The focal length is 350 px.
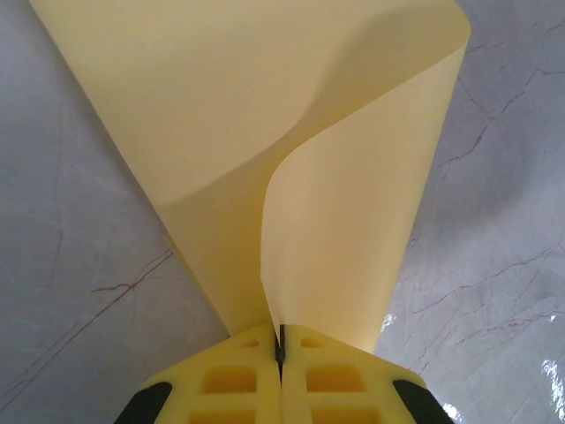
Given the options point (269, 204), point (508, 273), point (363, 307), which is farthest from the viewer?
point (508, 273)

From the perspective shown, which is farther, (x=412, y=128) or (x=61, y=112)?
(x=412, y=128)

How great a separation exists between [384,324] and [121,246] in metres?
0.087

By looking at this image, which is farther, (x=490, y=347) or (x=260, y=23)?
(x=490, y=347)

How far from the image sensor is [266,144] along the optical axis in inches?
3.33

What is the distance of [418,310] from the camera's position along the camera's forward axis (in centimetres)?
12.4

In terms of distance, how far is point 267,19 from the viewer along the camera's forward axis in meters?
0.081

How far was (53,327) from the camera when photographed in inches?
2.71

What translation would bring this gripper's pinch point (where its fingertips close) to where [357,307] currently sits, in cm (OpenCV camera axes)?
(2.4, -0.6, 1.5)

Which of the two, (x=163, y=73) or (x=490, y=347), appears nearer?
(x=163, y=73)

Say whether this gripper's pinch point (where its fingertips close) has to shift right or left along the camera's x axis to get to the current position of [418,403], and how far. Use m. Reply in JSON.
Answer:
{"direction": "right", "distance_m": 0.022}

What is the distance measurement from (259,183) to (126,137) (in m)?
0.031

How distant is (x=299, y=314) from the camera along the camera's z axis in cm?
9.6

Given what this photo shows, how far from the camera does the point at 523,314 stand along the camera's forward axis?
0.164 meters

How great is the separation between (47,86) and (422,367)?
144 millimetres

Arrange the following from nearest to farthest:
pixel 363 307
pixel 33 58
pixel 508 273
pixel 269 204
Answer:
pixel 33 58 → pixel 269 204 → pixel 363 307 → pixel 508 273

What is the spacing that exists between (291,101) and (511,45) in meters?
0.102

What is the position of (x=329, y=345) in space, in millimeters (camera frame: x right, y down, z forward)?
(11, 29, 75)

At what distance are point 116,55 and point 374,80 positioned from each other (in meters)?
0.068

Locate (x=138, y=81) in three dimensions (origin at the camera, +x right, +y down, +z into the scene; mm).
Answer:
(-28, -26, 69)

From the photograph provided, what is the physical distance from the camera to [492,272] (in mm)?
145

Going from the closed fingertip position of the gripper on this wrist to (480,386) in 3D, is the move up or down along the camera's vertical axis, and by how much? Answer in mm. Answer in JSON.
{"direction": "down", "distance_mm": 43}

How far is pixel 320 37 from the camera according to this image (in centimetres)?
8.9

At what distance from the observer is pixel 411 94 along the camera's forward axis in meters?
0.108

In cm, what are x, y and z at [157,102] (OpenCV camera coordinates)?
(-2.5, -2.3, 7.1)

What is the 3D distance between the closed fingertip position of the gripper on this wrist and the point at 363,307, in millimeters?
31
